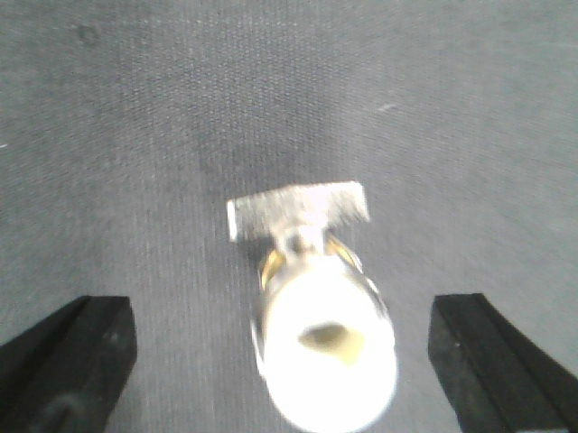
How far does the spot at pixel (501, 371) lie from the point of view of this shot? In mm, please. It's about 79mm away.
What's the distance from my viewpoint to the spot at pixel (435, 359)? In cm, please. The depth is 10.1cm.
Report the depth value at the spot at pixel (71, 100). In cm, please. Looks like 18.0cm.
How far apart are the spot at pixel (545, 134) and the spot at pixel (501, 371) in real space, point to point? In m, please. ~0.140m
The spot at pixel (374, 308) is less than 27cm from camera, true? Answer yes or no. yes
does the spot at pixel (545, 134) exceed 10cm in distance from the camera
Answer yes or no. yes
